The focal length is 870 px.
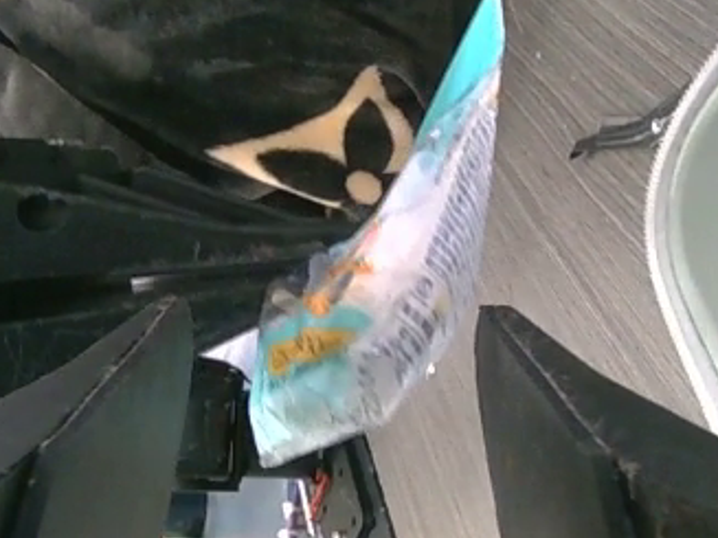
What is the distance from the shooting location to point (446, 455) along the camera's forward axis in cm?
48.3

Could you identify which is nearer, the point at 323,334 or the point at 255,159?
the point at 323,334

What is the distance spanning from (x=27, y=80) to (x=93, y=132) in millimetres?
48

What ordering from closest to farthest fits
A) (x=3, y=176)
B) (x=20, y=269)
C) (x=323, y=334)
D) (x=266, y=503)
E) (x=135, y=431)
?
(x=135, y=431)
(x=323, y=334)
(x=20, y=269)
(x=3, y=176)
(x=266, y=503)

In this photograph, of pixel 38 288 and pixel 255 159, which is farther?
pixel 255 159

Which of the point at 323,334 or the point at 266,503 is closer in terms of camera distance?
the point at 323,334

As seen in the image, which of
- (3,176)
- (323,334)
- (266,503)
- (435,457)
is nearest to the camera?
(323,334)

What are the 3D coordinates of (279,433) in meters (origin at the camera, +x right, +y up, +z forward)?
(-0.014, -0.029, 0.156)

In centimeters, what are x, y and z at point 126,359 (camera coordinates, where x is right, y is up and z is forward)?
(-3.0, -1.2, 11.2)

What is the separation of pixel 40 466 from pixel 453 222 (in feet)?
0.269

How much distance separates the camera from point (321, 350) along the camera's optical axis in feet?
0.462

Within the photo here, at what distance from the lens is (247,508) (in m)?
0.828

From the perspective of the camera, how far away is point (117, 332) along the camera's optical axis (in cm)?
12.4

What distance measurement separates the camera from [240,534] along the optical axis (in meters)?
0.844

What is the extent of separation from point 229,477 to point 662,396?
1.122 feet

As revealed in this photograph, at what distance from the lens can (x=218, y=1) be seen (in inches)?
17.05

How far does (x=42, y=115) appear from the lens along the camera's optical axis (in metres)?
0.467

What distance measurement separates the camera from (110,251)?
171 millimetres

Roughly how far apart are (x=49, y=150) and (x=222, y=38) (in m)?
0.256

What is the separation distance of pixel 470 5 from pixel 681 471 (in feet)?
1.430

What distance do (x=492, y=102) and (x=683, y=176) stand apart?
78 mm

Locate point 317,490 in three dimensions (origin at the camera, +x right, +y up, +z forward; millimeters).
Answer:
(-31, -161, 640)

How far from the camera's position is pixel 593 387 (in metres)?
0.102
